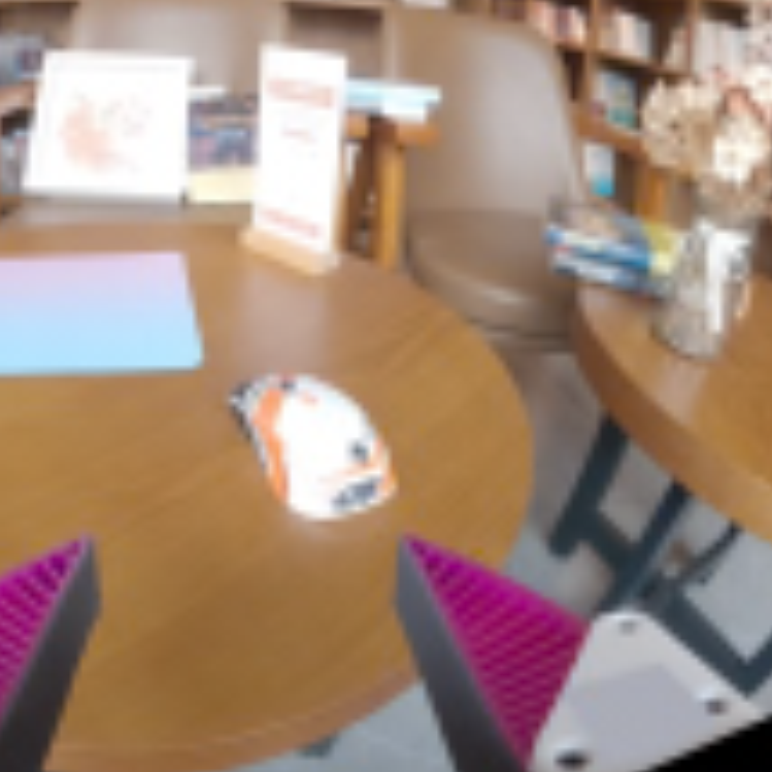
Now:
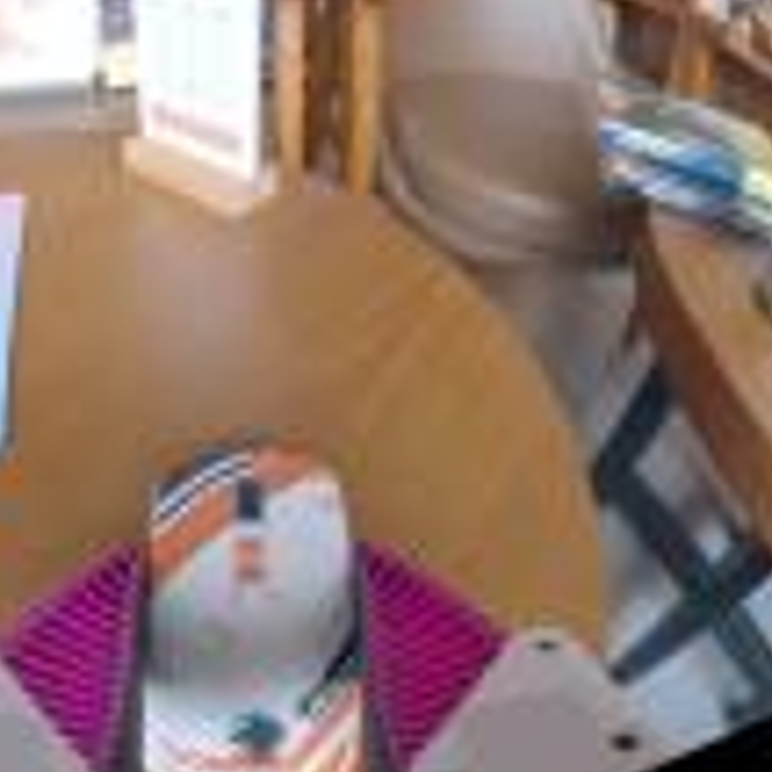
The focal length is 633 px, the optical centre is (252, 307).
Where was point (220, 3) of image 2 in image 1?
[314, 147]
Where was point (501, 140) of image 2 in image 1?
[489, 256]
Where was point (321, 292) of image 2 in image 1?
[367, 312]
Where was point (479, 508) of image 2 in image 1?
[456, 400]
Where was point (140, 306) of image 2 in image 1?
[267, 311]
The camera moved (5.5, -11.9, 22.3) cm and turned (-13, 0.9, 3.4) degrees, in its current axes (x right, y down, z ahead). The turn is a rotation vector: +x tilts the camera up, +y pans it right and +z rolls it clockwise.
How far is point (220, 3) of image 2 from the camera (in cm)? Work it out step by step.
In image 1: (314, 147)
Lens distortion: too large to triangulate
Estimated depth ≈ 31.2 cm
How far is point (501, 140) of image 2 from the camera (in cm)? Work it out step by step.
In image 1: (489, 256)
Lens distortion: too large to triangulate
Estimated depth ≈ 69.8 cm
